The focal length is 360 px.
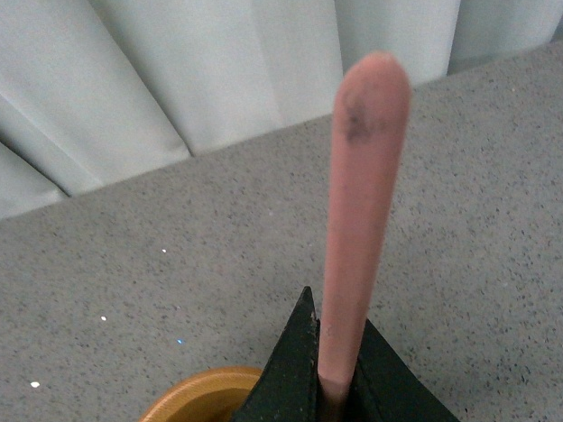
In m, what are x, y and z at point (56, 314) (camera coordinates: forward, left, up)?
(0.300, 0.190, -0.087)

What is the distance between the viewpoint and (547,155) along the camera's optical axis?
0.935 feet

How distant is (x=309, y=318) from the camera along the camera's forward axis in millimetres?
82

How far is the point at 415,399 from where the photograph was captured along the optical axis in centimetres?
6.1

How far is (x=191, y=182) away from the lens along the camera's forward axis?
344 millimetres

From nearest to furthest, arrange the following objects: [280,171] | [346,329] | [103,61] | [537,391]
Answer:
[346,329], [537,391], [103,61], [280,171]

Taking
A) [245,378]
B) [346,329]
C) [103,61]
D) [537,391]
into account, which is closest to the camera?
[346,329]

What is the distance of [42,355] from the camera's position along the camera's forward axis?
28.3 cm

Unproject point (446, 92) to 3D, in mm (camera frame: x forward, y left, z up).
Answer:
(340, -156, 113)

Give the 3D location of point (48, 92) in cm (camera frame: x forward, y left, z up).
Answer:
(26.5, 17.3, 8.8)

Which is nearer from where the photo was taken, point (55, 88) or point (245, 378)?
point (245, 378)

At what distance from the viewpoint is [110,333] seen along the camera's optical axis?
28.1cm

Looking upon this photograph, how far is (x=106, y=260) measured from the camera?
0.318 m

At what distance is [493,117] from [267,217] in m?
0.218

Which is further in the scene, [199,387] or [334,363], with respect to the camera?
[199,387]

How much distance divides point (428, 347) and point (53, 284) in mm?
311

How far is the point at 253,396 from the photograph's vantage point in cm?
6.2

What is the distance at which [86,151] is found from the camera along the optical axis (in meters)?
0.323

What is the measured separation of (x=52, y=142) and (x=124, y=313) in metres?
0.168

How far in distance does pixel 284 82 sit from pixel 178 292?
0.200 meters

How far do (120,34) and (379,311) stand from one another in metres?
0.279

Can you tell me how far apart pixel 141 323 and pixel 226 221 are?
106 mm
